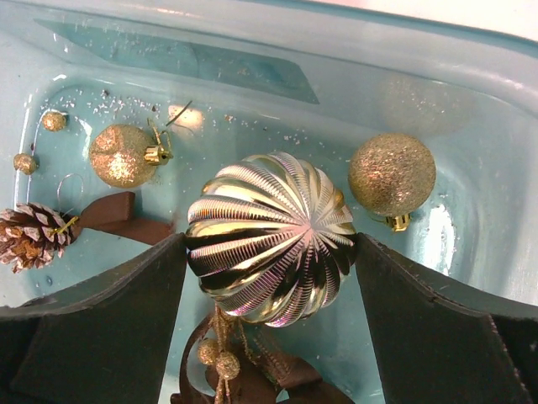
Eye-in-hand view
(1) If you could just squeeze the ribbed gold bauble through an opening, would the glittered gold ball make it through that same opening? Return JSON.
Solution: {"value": "yes"}
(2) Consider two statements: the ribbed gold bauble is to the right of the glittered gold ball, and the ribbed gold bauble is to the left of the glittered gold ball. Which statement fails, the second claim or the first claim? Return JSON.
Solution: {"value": "the first claim"}
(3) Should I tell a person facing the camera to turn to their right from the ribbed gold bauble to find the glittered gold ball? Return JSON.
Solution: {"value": "no"}
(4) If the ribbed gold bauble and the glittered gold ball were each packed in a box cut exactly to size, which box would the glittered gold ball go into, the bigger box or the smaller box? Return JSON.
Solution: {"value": "the smaller box"}
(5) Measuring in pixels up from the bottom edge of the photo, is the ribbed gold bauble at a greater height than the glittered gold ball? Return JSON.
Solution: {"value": "no"}
